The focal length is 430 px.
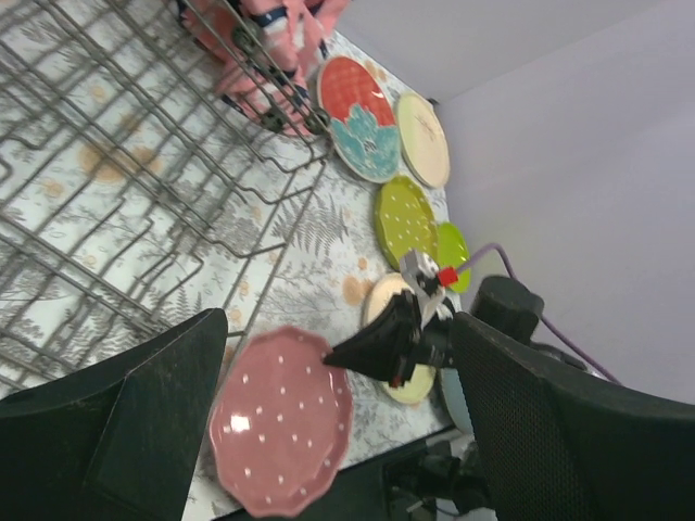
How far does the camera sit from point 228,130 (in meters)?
0.508

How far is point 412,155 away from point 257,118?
40.6 cm

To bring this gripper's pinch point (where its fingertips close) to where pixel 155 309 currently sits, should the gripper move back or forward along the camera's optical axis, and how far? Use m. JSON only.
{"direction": "forward", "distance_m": 0.244}

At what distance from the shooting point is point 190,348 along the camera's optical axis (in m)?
0.113

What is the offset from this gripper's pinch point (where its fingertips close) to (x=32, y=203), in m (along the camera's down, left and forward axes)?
(-0.067, 0.245, 0.189)

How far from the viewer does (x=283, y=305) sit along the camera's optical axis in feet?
1.726

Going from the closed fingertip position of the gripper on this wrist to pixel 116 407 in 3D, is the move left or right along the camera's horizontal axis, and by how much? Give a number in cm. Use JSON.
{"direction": "left", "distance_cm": 3.9}

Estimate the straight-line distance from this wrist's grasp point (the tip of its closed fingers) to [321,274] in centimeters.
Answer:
44.1

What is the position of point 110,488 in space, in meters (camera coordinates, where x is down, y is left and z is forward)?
(0.040, 0.041, 0.075)

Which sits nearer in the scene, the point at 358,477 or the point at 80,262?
the point at 80,262

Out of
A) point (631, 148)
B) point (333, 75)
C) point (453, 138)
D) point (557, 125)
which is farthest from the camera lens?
point (453, 138)

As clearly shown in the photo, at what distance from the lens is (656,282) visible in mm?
739

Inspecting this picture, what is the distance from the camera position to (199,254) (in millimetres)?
449

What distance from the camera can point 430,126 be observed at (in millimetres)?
949

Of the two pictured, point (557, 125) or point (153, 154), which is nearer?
point (153, 154)

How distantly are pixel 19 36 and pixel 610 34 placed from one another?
3.152 ft

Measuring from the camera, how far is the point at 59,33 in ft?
1.244

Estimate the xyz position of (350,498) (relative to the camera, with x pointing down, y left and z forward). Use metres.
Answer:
(0.302, -0.015, 0.546)

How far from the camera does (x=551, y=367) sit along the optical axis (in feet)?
0.301

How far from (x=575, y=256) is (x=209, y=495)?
2.489ft

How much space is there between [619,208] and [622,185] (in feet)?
0.148

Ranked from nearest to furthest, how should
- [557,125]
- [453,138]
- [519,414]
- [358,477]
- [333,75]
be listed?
[519,414] < [358,477] < [333,75] < [557,125] < [453,138]

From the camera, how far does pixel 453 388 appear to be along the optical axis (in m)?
0.763

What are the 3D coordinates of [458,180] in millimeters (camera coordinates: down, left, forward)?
(-196, -280, 995)

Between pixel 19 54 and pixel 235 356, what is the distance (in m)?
0.324

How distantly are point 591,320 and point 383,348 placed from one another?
1.720 feet

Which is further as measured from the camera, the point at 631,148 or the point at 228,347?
the point at 631,148
